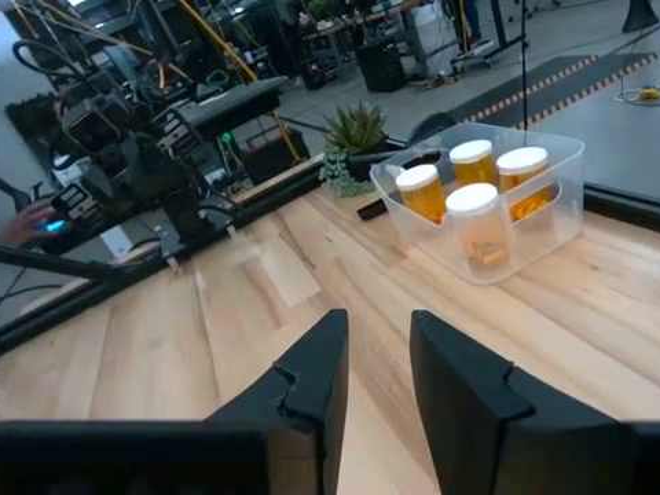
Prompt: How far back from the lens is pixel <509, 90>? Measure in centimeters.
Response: 342

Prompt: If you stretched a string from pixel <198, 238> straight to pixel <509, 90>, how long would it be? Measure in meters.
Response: 3.37

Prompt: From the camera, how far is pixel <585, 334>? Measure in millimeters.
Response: 305

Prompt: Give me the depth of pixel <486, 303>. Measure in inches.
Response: 15

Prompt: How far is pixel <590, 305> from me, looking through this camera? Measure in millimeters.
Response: 324

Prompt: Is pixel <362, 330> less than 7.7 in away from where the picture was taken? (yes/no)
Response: no

